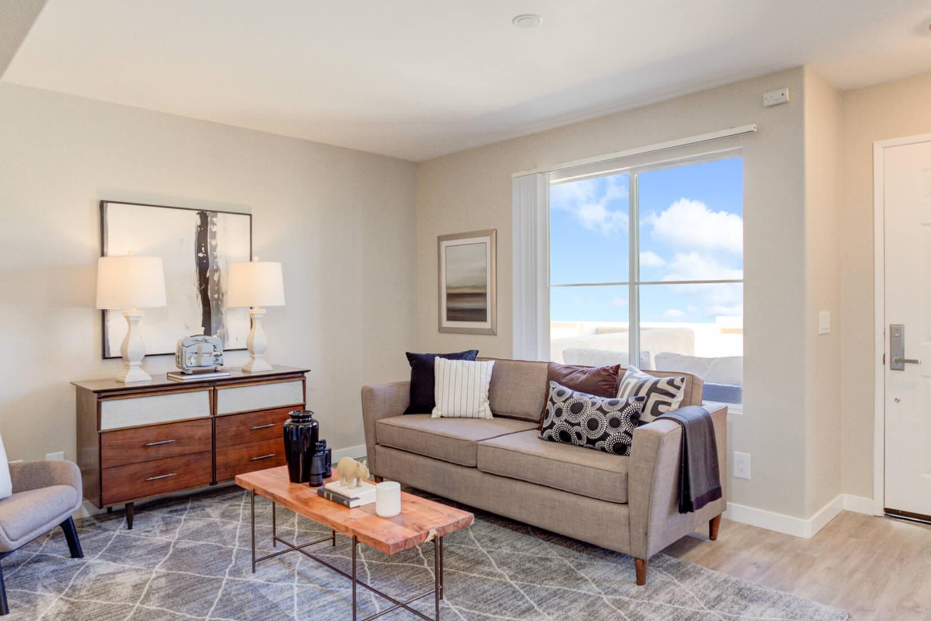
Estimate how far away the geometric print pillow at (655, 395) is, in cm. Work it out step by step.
Edges: (616, 395), (684, 395)
Actual span ≈ 35.0 cm
Span in the image = 684 - 616 = 68 px
Focal length ≈ 630 px
Distance from the camera = focal length * actual span / span in the image = 630 * 35.0 / 68 = 324.3 cm
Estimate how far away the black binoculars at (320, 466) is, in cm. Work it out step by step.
Edges: (321, 439), (319, 486)
Actual span ≈ 21.2 cm
Span in the image = sqrt((321 - 319)^2 + (486 - 439)^2) = 47 px
Distance from the camera = focal length * actual span / span in the image = 630 * 21.2 / 47 = 284.2 cm
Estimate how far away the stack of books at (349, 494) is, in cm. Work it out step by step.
Edges: (316, 492), (375, 497)
Actual span ≈ 24.4 cm
Span in the image = sqrt((375 - 316)^2 + (497 - 492)^2) = 59 px
Distance from the camera = focal length * actual span / span in the image = 630 * 24.4 / 59 = 260.5 cm
